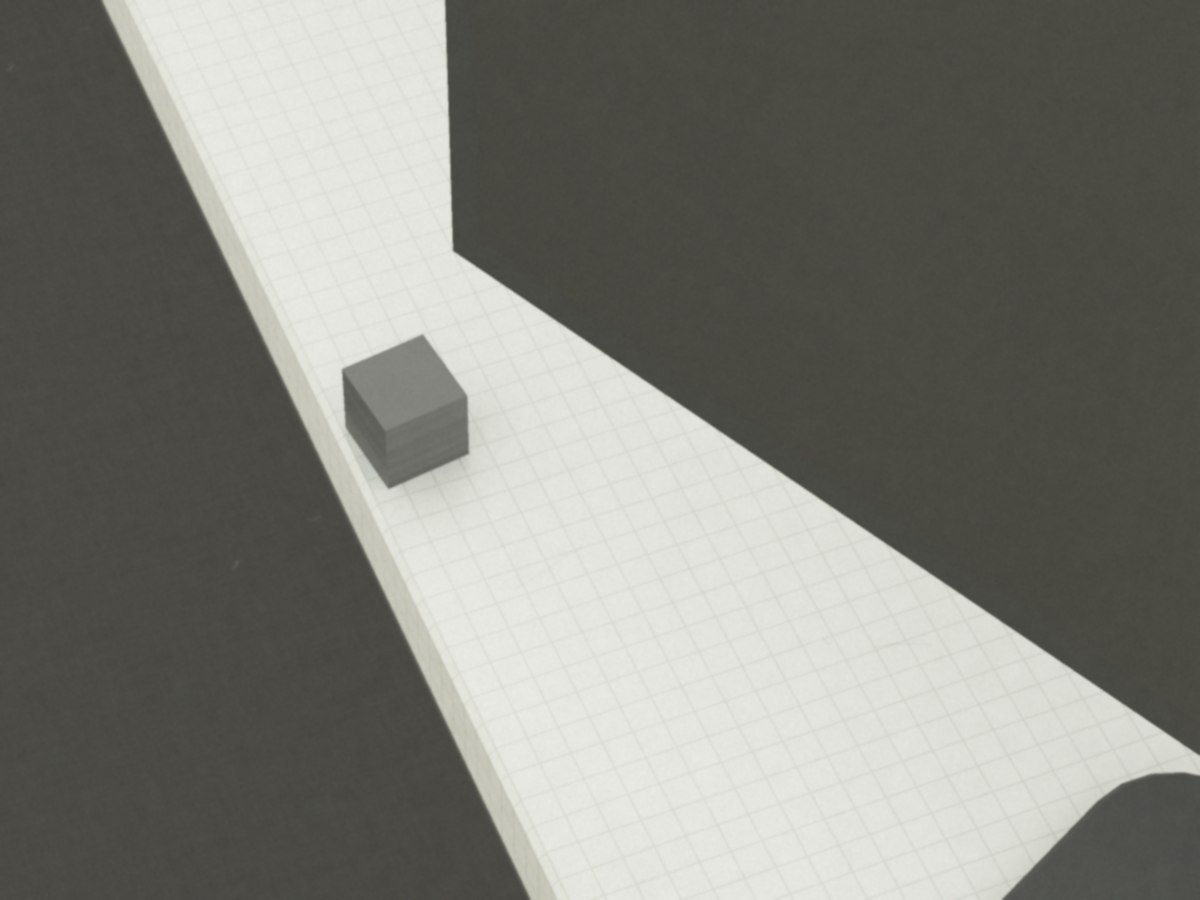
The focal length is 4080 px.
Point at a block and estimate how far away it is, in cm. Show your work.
Pixel: (405, 411)
Opposite edges: (380, 352), (432, 469)
Size in pixels = sqrt((432 - 380)^2 + (469 - 352)^2) = 128 px
Actual size: about 3.3 cm
Distance = focal length * actual size / size in pixels = 4080 * 3.3 / 128 = 105.2 cm
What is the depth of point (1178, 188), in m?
0.712
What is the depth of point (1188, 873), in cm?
96.3
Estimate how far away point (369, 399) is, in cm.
103.5
